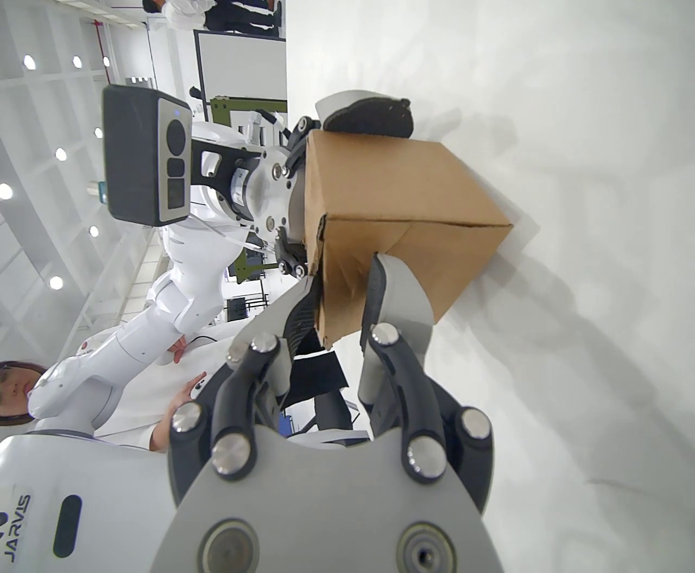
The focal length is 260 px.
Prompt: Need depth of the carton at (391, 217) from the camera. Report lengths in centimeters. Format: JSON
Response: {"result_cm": 10.3}

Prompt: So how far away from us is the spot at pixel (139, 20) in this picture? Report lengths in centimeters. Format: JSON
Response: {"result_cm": 423.3}

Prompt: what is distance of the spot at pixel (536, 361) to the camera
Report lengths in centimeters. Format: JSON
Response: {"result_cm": 11.6}

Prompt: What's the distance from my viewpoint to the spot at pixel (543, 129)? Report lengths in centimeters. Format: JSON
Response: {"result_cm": 9.9}

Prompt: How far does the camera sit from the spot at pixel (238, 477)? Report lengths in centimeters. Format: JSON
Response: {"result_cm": 5.1}

